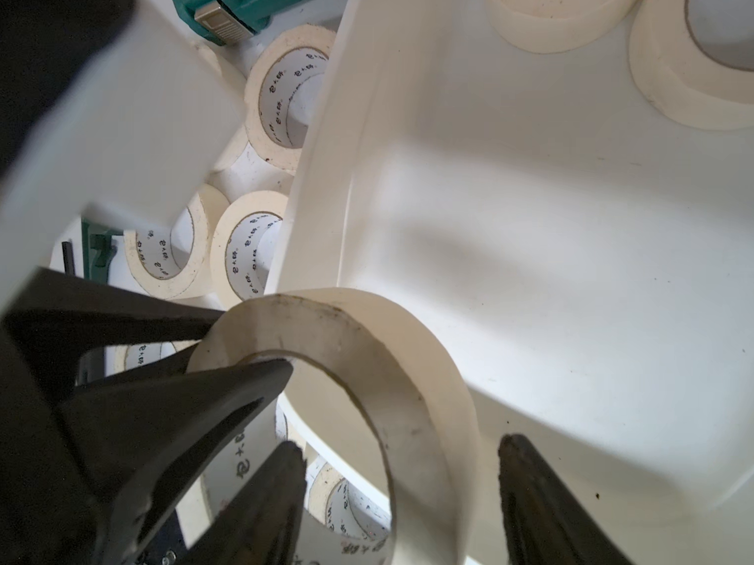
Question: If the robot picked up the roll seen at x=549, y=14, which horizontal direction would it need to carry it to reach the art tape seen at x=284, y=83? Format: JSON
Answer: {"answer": "left"}

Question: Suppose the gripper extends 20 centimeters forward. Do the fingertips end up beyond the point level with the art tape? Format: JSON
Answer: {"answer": false}

